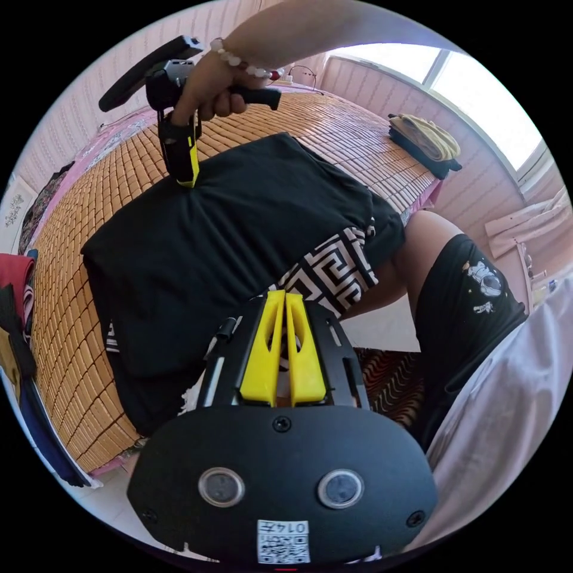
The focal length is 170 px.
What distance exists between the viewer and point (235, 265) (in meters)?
0.178

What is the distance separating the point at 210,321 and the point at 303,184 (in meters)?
0.236

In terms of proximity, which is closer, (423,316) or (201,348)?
(201,348)

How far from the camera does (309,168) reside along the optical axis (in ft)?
0.806

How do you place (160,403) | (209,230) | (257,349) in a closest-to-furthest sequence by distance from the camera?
(257,349) → (160,403) → (209,230)

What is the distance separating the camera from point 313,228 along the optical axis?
206 mm

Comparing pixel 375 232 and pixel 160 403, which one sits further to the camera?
pixel 375 232

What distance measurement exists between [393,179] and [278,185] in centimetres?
30.3

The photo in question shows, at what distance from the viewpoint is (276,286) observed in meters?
0.179

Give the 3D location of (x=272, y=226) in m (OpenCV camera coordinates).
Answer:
(-0.021, -0.083, 0.200)

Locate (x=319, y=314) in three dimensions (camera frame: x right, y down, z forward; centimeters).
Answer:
(1.9, 1.4, 10.1)

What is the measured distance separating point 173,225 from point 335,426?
10.26 inches

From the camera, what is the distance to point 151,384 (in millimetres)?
127

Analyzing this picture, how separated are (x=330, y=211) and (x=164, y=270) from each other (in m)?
0.230

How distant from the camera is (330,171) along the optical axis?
0.242 metres

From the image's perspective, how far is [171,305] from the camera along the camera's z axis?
0.154 metres

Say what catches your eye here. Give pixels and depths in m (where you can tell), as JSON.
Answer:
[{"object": "black long sleeve", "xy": [238, 239], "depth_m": 0.188}, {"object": "bead bracelet", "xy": [240, 64]}]

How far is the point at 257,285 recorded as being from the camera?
0.177 meters
